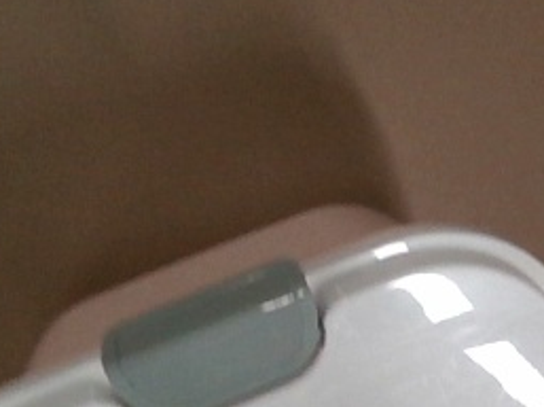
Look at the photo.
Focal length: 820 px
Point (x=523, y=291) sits 26.3 centimeters from the camera.
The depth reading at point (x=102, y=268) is 40.4 centimeters.
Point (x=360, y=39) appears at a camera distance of 39.4 centimeters.
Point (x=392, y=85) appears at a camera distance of 40.2 centimeters.
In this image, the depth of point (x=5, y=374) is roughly 40.9 centimeters.
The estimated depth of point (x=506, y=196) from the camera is 42.5 centimeters.
